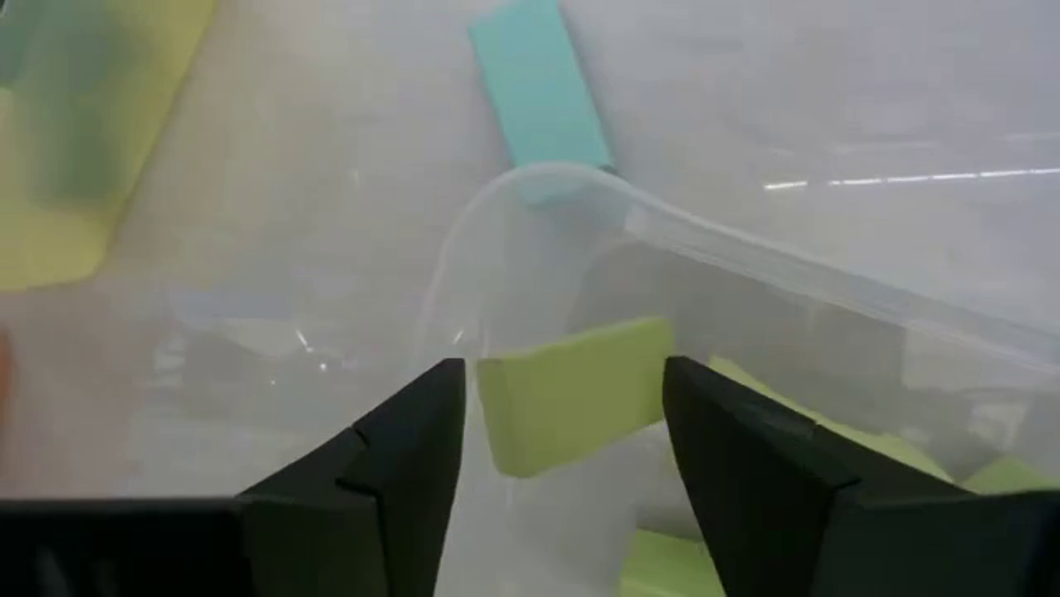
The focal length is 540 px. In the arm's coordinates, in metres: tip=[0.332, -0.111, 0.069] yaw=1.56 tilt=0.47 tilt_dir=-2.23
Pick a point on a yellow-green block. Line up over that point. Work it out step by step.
Yellow-green block: pixel (573, 395)
Spot straight below the gripper: (580, 386)
Error right in the image ≈ -0.001 m
Error up in the image ≈ -0.002 m
Image right, in the arm's axes = (cos(yaw), sin(yaw)) = (cos(1.56), sin(1.56)) = (0.011, 1.000)
Image up, in the arm's axes = (-sin(yaw), cos(yaw)) = (-1.000, 0.011)
Move = error right · image right + error up · image up = -0.001 · (0.011, 1.000) + (-0.002) · (-1.000, 0.011) = (0.002, -0.001) m
Target = tip + move = (0.332, -0.111) + (0.002, -0.001) = (0.334, -0.112) m
Length of the move = √(0.002² + (-0.001)²) = 0.002 m
Lined up before the move (within 0.02 m)? 0.002 < 0.02, so yes
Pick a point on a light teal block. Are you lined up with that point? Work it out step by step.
Light teal block: pixel (539, 82)
Spot straight below the gripper: (580, 386)
Error right in the image ≈ -0.033 m
Error up in the image ≈ 0.082 m
Image right, in the arm's axes = (cos(yaw), sin(yaw)) = (cos(1.56), sin(1.56)) = (0.011, 1.000)
Image up, in the arm's axes = (-sin(yaw), cos(yaw)) = (-1.000, 0.011)
Move = error right · image right + error up · image up = -0.033 · (0.011, 1.000) + 0.082 · (-1.000, 0.011) = (-0.082, -0.032) m
Target = tip + move = (0.332, -0.111) + (-0.082, -0.032) = (0.250, -0.143) m
Length of the move = √((-0.082)² + (-0.032)²) = 0.088 m
Lined up (within 0.02 m)? 0.088 ≥ 0.02, so no
